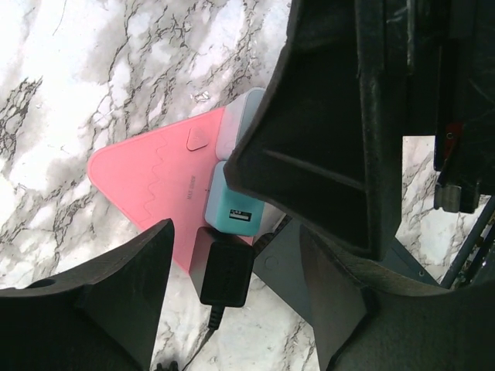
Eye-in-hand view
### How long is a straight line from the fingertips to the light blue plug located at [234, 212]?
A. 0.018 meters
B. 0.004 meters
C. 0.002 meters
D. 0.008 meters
A

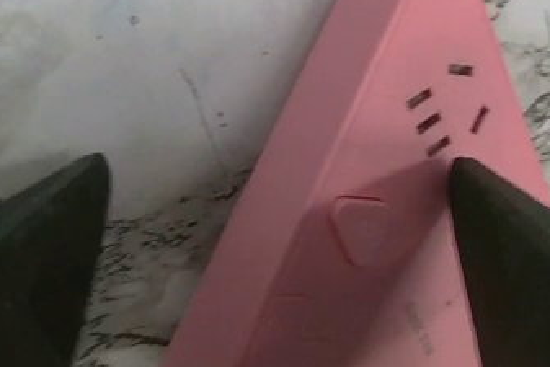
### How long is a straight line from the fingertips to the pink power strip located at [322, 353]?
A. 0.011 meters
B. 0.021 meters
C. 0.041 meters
C

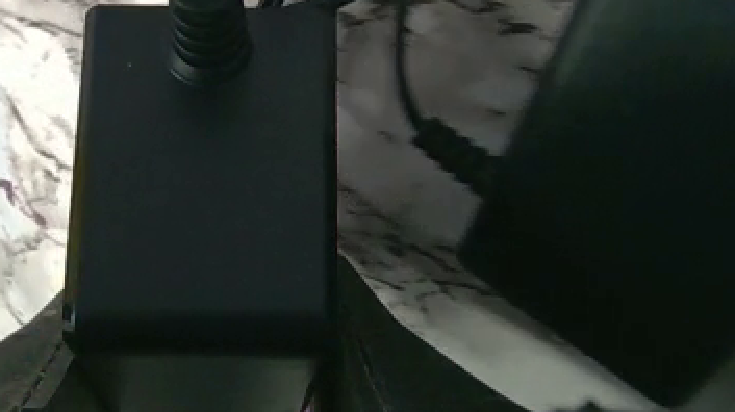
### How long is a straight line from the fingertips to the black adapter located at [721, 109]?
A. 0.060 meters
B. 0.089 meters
B

